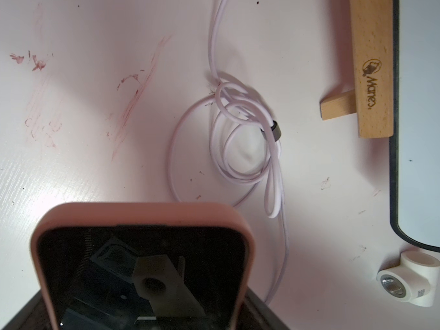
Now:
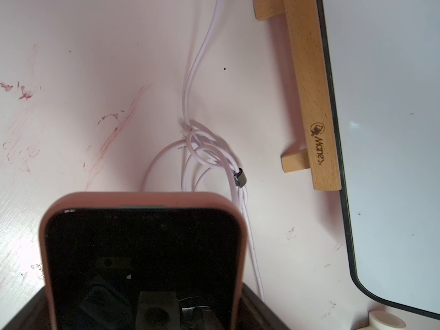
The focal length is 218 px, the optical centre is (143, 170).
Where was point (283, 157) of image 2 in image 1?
[323, 102]
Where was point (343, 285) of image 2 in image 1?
[376, 230]
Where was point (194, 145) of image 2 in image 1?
[224, 101]
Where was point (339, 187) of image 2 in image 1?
[390, 133]
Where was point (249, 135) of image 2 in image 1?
[285, 81]
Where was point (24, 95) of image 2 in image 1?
[37, 65]
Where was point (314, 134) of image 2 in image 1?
[366, 73]
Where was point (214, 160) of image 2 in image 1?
[246, 115]
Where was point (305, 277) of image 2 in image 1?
[337, 225]
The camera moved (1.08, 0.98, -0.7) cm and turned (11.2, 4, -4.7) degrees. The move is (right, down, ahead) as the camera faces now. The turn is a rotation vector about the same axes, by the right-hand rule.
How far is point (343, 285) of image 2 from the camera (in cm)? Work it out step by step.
Same point in image 1: (376, 230)
Lens distortion: small, but non-square pixels can throw off triangulation
Depth by eye ~ 30.3 cm
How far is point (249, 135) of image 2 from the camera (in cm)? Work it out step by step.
Same point in image 1: (285, 81)
Lens distortion: small, but non-square pixels can throw off triangulation
Depth by eye ~ 24.2 cm
